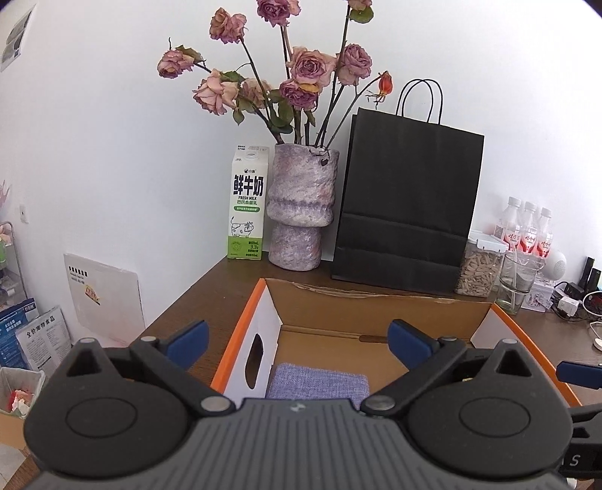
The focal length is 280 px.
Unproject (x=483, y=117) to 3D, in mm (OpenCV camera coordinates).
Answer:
(425, -309, 490)

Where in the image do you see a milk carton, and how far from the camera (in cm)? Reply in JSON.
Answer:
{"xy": [247, 204], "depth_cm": 54.7}

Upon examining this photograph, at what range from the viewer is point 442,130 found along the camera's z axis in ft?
1.438

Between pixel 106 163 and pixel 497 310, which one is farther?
pixel 106 163

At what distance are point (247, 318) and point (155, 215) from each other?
58.7 centimetres

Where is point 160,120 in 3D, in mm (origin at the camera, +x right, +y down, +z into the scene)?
(-364, -345, 616)

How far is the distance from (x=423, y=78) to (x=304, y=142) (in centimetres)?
32.4

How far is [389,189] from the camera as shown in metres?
0.485

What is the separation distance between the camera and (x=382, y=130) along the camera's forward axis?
463 mm

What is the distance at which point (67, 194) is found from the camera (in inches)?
29.05

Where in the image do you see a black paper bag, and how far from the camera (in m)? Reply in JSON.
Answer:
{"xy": [406, 207], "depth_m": 0.487}

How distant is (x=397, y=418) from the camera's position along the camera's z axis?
0.056 meters

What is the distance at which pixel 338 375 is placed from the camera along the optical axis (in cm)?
27.1

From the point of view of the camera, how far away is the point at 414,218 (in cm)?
48.8

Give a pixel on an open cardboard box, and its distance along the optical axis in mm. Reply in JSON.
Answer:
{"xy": [376, 307], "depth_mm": 344}

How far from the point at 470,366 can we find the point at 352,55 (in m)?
0.446

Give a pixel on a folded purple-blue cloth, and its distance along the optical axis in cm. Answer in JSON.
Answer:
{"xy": [318, 381], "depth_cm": 26.3}

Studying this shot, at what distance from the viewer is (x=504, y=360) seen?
0.244ft

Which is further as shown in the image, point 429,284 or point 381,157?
point 429,284

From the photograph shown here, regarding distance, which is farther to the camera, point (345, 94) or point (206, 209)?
point (206, 209)

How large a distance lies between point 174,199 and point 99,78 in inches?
20.37
